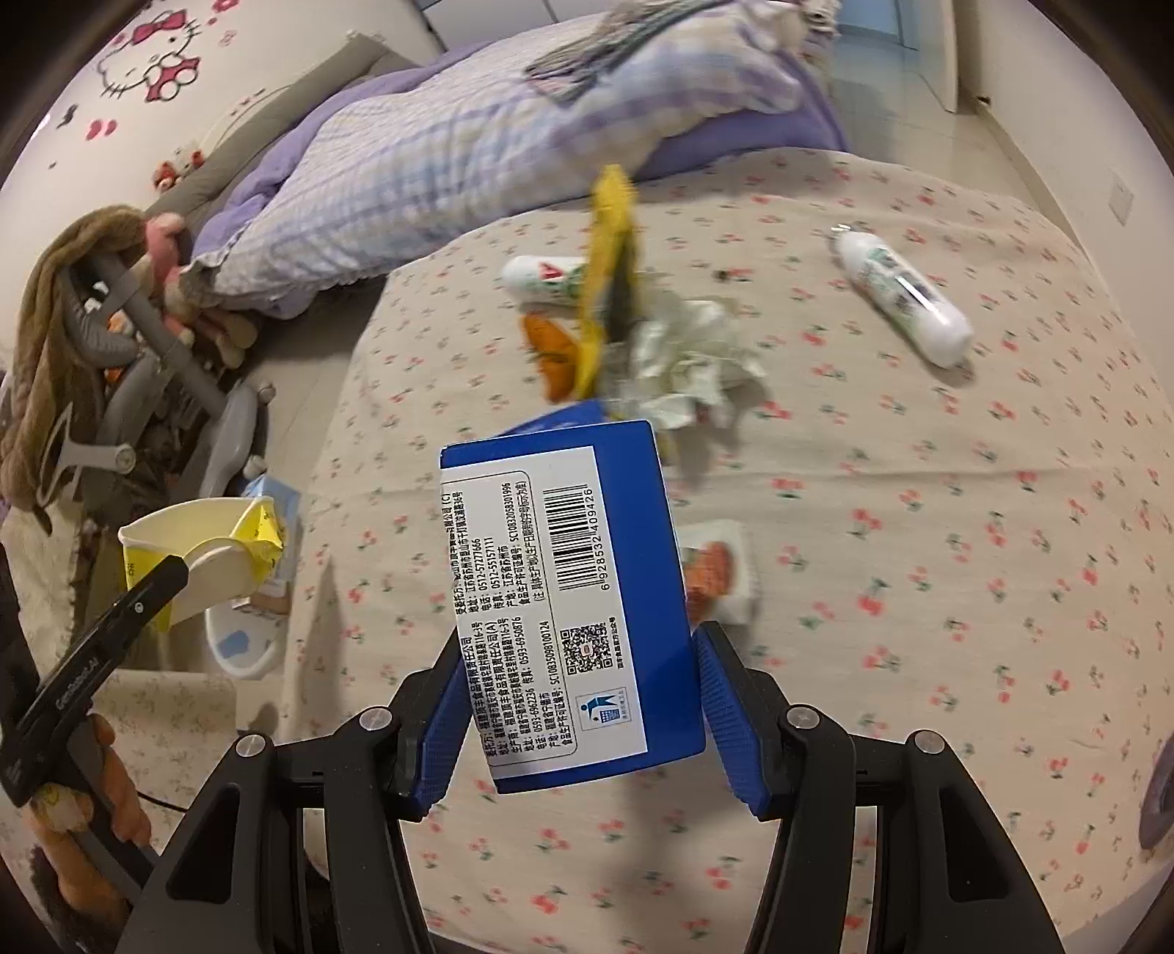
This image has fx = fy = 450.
**Measure how far the blue box located at 569,591 and the floral cloth located at 963,541 are from each other. Answer in metres.**
0.200

**Which one is more distant from the lens: the blue box located at 569,591 or the floral cloth located at 963,541?**
floral cloth

**Please work out how wide the blue box located at 569,591 is. Answer in metres.**
0.054

